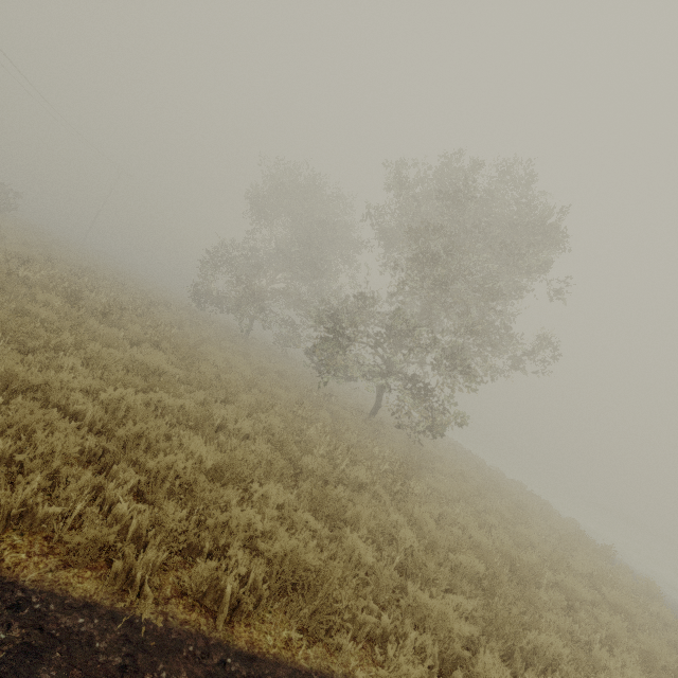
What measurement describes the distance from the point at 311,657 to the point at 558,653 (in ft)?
12.4

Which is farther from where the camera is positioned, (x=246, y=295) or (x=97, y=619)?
(x=246, y=295)

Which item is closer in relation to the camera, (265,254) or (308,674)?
(308,674)

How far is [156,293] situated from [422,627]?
27.9 m

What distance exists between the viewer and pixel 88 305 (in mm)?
11328

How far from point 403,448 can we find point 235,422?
8.38 meters

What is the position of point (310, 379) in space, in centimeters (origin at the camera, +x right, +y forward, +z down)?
(-179, 2166, 261)

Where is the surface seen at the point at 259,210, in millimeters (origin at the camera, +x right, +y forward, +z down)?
(-5965, 25281, -9599)

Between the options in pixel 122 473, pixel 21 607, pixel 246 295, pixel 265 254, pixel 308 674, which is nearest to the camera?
pixel 21 607

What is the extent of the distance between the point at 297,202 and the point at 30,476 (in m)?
24.9

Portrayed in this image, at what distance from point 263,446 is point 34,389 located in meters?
3.61

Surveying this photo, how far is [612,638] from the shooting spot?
6.27m

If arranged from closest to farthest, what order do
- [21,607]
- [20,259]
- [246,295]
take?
[21,607], [20,259], [246,295]

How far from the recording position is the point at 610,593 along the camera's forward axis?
8.20m

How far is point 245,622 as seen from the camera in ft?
11.0

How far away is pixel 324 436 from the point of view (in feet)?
30.2

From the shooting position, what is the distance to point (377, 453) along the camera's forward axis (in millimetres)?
10836

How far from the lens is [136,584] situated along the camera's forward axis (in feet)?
9.97

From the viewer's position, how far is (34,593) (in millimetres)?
2713

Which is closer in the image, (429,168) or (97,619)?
(97,619)

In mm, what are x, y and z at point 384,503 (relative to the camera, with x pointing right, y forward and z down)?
(1021, 7688, 3736)

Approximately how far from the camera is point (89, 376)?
251 inches

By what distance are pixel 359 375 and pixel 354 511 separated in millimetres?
9041
